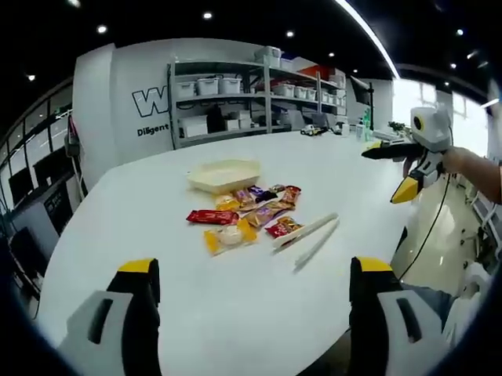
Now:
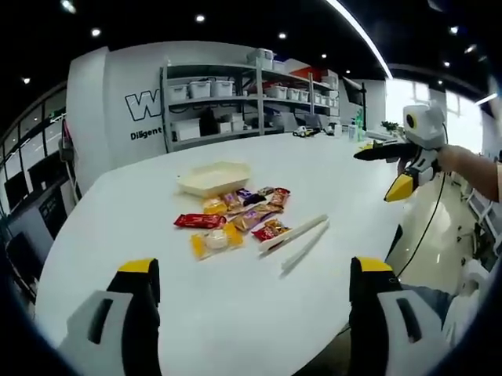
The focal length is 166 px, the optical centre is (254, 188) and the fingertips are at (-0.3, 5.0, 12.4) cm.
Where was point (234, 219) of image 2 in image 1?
[247, 216]
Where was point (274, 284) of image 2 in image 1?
[284, 283]
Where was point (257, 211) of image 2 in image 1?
[270, 207]
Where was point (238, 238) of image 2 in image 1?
[252, 234]
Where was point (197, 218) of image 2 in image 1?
[210, 214]
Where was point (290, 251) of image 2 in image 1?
[302, 249]
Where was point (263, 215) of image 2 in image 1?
[275, 212]
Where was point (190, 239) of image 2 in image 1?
[203, 235]
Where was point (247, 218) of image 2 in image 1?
[260, 214]
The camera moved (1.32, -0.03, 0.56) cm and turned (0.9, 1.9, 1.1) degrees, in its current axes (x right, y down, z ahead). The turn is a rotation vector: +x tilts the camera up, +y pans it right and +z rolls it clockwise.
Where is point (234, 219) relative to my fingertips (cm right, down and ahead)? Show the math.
Same point in image 1: (247, 216)
Lens distortion: small
With the camera's turn undone = (247, 216) rotated by (-0.9, -1.9, -1.1) degrees = (242, 219)
Disparity in x = 242 - 234 = 8 px, too small to triangulate
Depth: about 28.5 cm
Right of the camera: about -3.4 cm
Down from the camera: about 5.5 cm
From the fingertips = (right, down, depth) - fingertips = (-3.4, 5.5, 28.5) - (-0.3, 5.0, 12.4) = (-3.1, 0.5, 16.1) cm
Between the fingers? no
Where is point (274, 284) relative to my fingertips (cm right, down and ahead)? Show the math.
Same point in image 1: (284, 283)
Lens distortion: too large to triangulate
Depth: about 17.6 cm
Right of the camera: about 2.5 cm
Down from the camera: about 11.8 cm
From the fingertips = (right, down, depth) - fingertips = (2.5, 11.8, 17.6) - (-0.3, 5.0, 12.4) = (2.8, 6.8, 5.2) cm
Between the fingers? no
